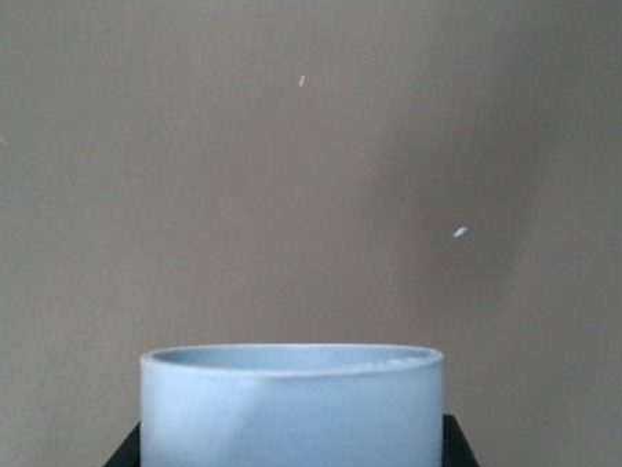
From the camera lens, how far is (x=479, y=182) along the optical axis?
383mm

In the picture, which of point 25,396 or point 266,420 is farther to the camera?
point 25,396

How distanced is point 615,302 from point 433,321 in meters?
0.139

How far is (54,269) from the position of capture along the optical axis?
37.4 cm

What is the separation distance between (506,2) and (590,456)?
13.52 inches

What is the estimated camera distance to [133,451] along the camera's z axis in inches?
5.18

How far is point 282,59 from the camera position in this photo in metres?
0.375

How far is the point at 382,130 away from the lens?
379 mm

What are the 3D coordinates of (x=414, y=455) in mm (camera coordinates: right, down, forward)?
(23, 48, 113)

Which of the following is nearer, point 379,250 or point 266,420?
point 266,420

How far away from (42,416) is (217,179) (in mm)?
210

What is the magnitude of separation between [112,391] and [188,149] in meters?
0.181

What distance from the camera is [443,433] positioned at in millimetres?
135

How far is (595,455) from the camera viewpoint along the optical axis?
0.393 metres

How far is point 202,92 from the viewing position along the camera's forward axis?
37.3 cm

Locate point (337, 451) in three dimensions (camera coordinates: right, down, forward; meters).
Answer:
(0.005, 0.043, 0.104)

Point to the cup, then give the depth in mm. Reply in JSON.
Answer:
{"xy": [294, 451], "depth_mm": 104}
